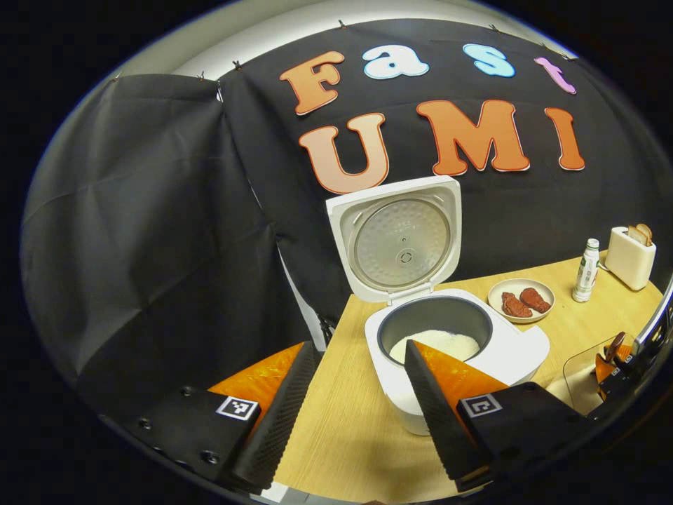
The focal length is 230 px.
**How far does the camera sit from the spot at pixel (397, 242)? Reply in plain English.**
Measured from the camera, the spot at pixel (397, 242) is 39.2 cm away.

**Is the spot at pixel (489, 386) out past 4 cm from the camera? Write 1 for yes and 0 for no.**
1

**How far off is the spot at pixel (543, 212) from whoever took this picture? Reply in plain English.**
The spot at pixel (543, 212) lies at roughly 50.4 cm from the camera.

